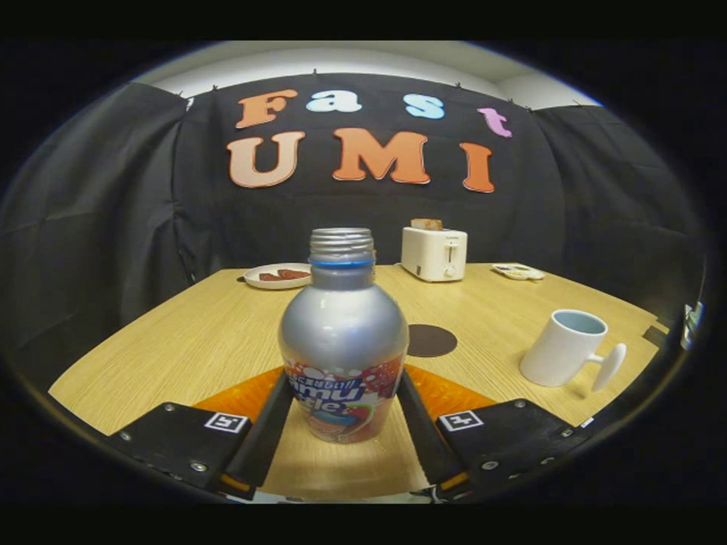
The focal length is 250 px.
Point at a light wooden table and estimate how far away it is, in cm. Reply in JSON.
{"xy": [210, 332], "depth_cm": 33.1}
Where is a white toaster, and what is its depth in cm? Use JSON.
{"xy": [433, 253], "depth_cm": 53.6}
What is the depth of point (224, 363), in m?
0.251
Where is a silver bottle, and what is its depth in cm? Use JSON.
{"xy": [343, 332], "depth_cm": 9.8}
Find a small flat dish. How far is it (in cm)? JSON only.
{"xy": [518, 271], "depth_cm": 59.9}
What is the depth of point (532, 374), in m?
0.181
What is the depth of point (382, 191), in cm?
71.6
